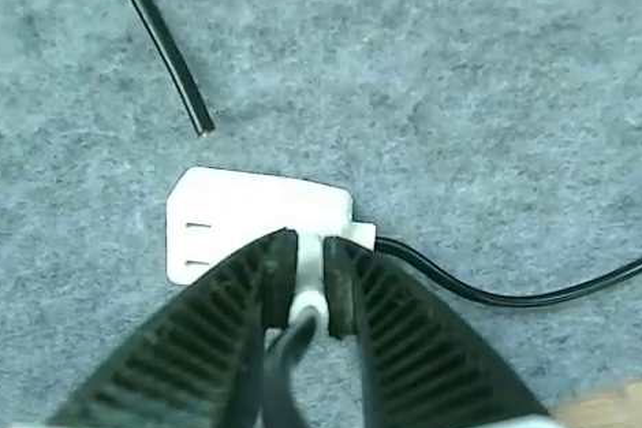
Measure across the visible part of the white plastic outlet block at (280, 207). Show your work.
Real span ~ 5.1 cm
Endpoints: (166, 230), (349, 194)
Span in pixels = sqrt((349 - 166)**2 + (230 - 194)**2) = 187 px
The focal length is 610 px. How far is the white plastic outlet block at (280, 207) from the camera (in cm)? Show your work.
Distance from the camera = focal length * real span / span in pixels = 610 * 5.1 / 187 = 16.6 cm
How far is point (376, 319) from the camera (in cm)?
10.4
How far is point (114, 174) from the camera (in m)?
0.178
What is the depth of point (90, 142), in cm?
17.5
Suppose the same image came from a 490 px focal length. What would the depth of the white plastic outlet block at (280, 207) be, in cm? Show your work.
Distance from the camera = focal length * real span / span in pixels = 490 * 5.1 / 187 = 13.4 cm
